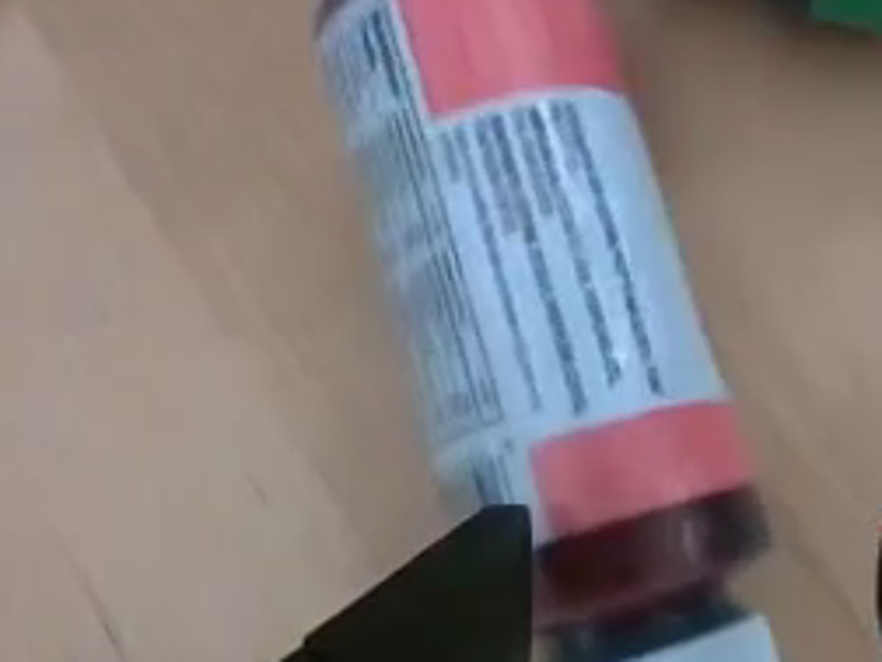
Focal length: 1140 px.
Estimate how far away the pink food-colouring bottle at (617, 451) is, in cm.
12.7
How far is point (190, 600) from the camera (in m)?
0.154
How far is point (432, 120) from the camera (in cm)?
12.6
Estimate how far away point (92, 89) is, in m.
0.167
